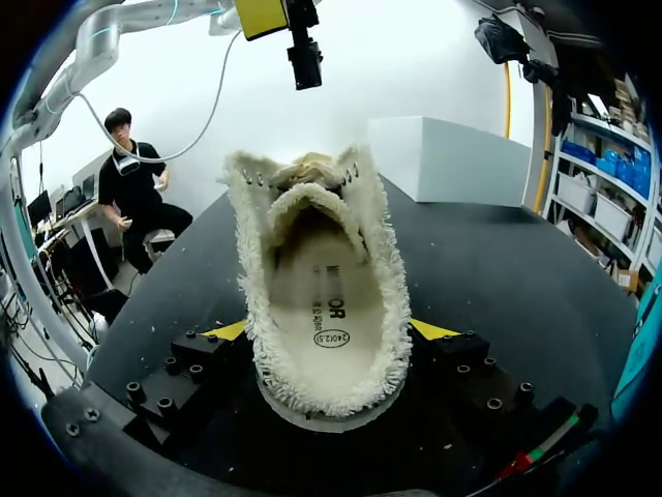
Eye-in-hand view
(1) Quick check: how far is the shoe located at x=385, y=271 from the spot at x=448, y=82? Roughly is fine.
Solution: about 1735 millimetres
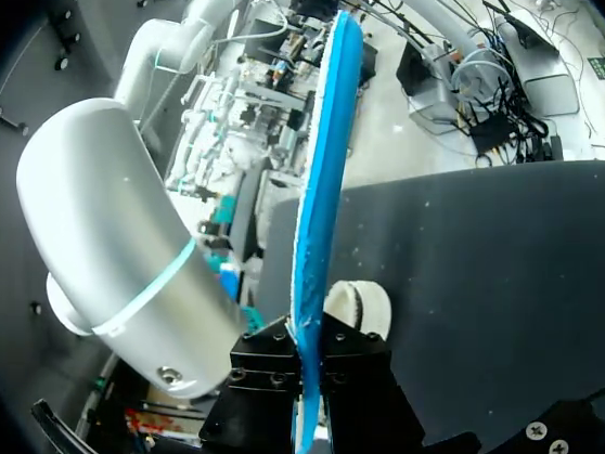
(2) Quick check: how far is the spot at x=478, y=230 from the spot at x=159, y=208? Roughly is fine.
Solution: about 249 millimetres
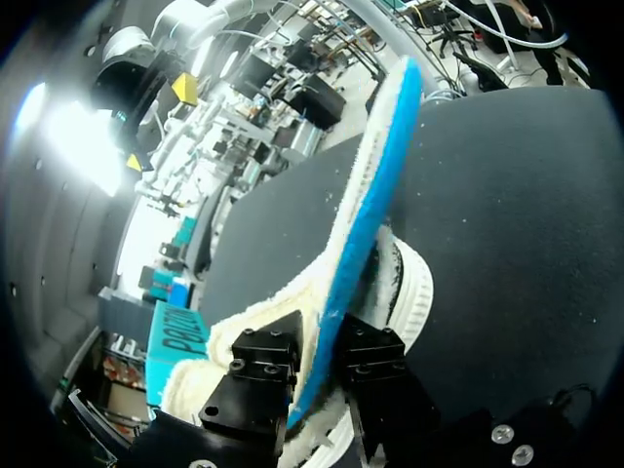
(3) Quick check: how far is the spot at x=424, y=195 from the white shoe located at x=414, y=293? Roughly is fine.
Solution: about 82 millimetres
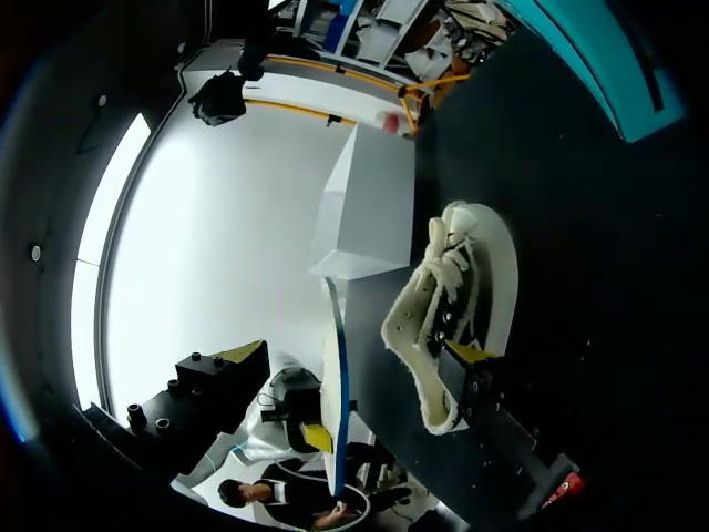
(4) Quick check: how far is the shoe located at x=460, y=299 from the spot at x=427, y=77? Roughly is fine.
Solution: about 2410 millimetres
